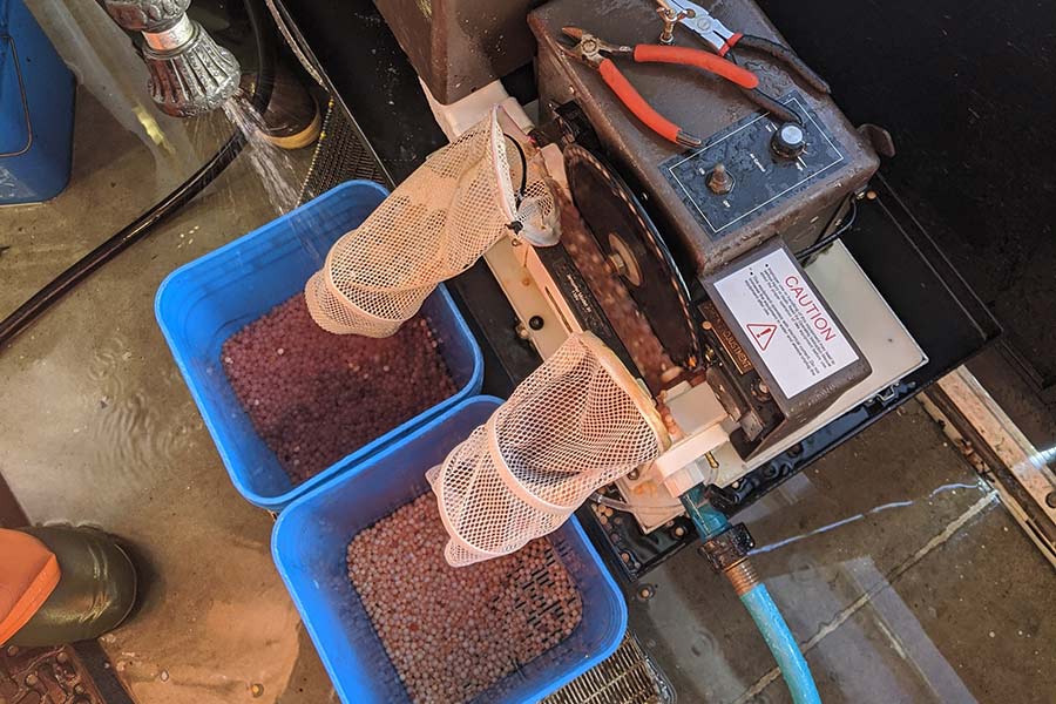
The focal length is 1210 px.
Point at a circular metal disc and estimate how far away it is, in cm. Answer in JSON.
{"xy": [640, 245], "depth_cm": 106.3}
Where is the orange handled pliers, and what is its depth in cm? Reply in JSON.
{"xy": [650, 55], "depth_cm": 104.5}
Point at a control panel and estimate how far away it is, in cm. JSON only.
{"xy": [752, 167], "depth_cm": 102.5}
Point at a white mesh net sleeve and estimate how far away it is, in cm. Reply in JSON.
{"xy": [432, 230], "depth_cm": 128.8}
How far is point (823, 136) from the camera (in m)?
1.032
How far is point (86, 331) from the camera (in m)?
1.667
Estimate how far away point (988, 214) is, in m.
1.306
